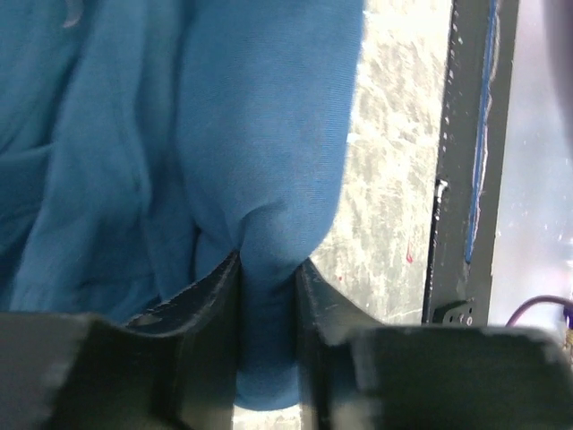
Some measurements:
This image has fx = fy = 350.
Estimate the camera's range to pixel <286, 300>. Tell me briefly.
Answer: The camera is separated from pixel <286, 300> by 12.6 centimetres.
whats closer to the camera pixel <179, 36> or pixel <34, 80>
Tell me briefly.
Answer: Of the two, pixel <179, 36> and pixel <34, 80>, the one nearest the camera is pixel <34, 80>.
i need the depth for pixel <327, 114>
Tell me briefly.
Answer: Along the camera's viewing axis, pixel <327, 114> is 12.5 centimetres out.
